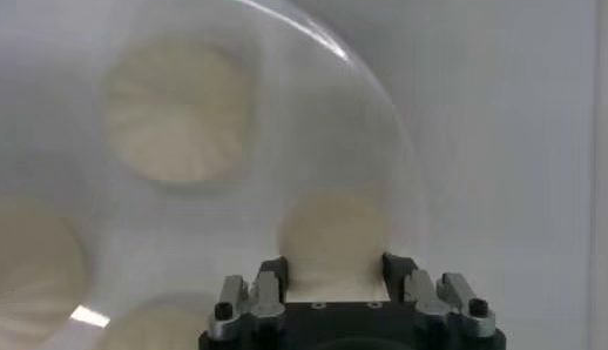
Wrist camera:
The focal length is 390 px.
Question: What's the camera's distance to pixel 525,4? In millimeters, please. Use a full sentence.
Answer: Pixel 525,4 is at a depth of 309mm.

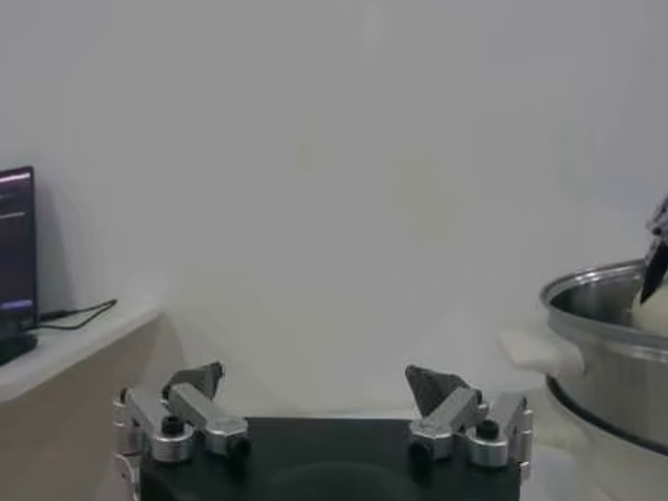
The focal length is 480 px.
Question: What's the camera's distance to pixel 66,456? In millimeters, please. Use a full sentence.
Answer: Pixel 66,456 is at a depth of 821mm.

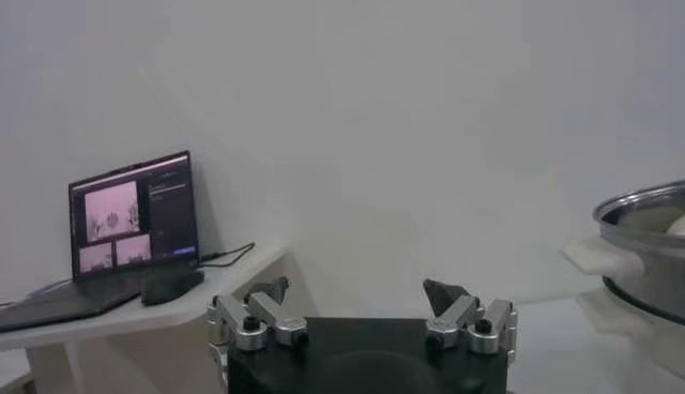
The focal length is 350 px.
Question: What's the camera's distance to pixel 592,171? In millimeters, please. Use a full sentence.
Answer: Pixel 592,171 is at a depth of 647mm.

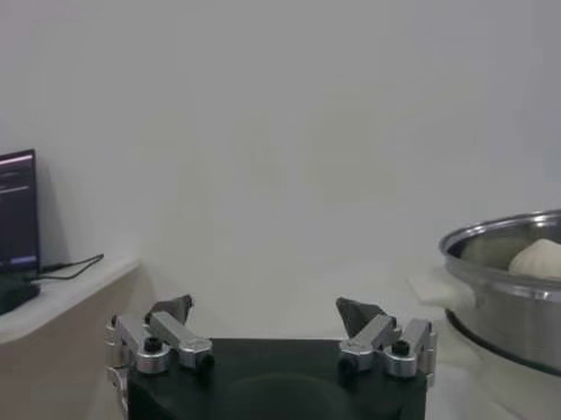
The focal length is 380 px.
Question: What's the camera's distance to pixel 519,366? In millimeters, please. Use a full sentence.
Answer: Pixel 519,366 is at a depth of 318mm.

